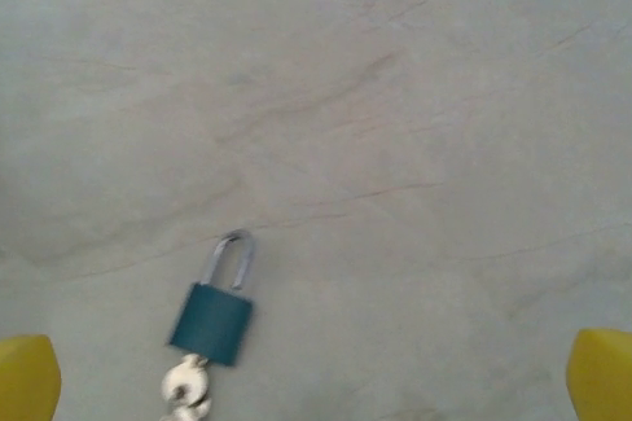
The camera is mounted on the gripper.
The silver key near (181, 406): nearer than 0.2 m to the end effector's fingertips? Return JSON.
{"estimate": true}

